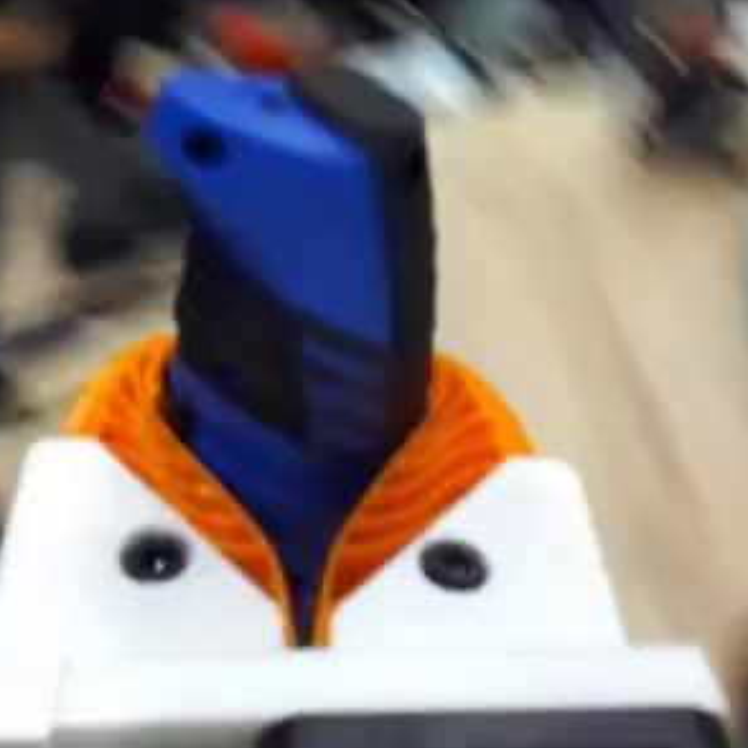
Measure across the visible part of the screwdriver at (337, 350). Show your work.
Physical span ≈ 4.7 cm
Endpoints: (170, 365), (431, 343)
Apparent span = √((431 − 170)² + (365 − 343)²) = 262 px
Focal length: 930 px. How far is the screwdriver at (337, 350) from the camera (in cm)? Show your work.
Distance = focal length × physical span ÷ apparent span = 930 × 4.7 ÷ 262 = 16.7 cm
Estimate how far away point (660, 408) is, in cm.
61.2
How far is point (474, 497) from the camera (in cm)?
14.4
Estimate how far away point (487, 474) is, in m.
0.15
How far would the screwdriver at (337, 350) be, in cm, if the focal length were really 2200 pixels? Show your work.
Distance = focal length × physical span ÷ apparent span = 2200 × 4.7 ÷ 262 = 39.5 cm
